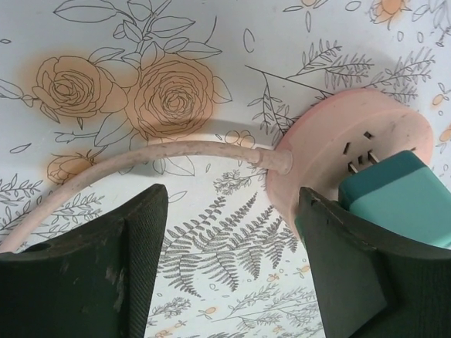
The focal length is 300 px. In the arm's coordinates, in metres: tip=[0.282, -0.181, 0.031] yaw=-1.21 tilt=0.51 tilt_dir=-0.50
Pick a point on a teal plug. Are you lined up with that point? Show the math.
Teal plug: pixel (410, 203)
Spot straight below the gripper: (215, 166)
Gap right in the image ≈ 0.068 m
Gap up in the image ≈ 0.004 m
Image right, in the arm's axes = (cos(yaw), sin(yaw)) = (cos(-1.21), sin(-1.21)) = (0.353, -0.936)
Image up, in the arm's axes = (-sin(yaw), cos(yaw)) = (0.936, 0.353)
Move = gap right · image right + gap up · image up = 0.068 · (0.353, -0.936) + 0.004 · (0.936, 0.353) = (0.028, -0.062) m
New position = tip + move = (0.282, -0.181) + (0.028, -0.062) = (0.310, -0.243) m
Length of the move = √(0.028² + (-0.062)²) = 0.068 m
Lined up (within 0.02 m)? 0.068 ≥ 0.02, so no
